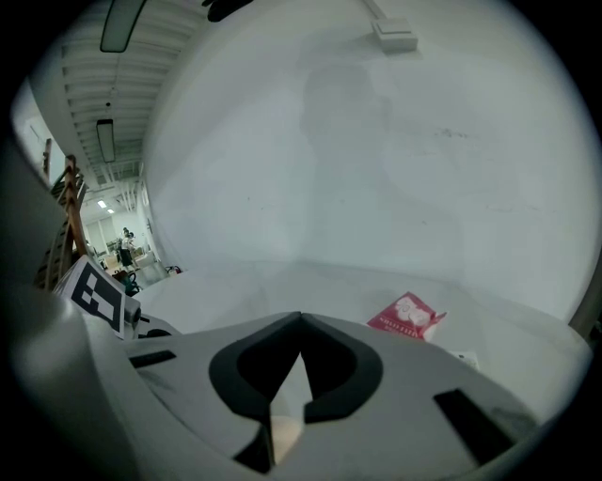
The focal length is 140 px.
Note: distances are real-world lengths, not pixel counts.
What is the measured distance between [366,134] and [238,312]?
1.493 ft

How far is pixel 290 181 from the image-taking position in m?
0.367

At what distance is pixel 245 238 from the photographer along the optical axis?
0.520 meters

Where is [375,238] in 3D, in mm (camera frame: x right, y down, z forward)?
(173, -3, 301)

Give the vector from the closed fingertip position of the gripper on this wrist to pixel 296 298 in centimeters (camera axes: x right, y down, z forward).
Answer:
(0.0, 6.9, 17.3)

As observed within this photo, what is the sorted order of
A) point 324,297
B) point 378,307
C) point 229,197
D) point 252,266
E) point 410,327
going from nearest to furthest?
1. point 410,327
2. point 378,307
3. point 324,297
4. point 252,266
5. point 229,197

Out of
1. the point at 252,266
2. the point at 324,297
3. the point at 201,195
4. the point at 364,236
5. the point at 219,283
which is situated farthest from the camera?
the point at 201,195

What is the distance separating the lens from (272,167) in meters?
0.377

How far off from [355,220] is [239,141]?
448 millimetres

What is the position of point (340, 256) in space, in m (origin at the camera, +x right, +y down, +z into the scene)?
(0.104, 0.045, 0.360)

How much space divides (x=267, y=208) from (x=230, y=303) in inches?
11.39

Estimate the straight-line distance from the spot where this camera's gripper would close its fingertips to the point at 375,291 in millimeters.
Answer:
224

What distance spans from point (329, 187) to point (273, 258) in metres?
0.297

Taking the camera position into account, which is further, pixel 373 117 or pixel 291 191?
pixel 291 191

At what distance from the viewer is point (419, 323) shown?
141 millimetres

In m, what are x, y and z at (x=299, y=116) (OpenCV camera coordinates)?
(-0.002, -0.309, 0.289)

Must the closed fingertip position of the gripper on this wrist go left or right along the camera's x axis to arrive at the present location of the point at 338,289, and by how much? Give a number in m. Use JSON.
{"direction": "right", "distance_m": 0.087}

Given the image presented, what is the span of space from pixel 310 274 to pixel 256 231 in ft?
0.829

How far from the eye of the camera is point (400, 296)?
0.746 ft

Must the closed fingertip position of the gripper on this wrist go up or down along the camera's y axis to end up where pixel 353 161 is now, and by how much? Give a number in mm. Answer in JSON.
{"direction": "up", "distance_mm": 225}

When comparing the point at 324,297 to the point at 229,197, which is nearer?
the point at 324,297

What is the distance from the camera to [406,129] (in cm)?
19.6

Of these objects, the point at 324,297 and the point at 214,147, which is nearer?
the point at 324,297

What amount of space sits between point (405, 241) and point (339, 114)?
0.321 metres

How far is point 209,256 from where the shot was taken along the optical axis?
749 millimetres

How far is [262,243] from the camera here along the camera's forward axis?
0.485 m

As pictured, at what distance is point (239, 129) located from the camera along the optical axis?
1.255 feet
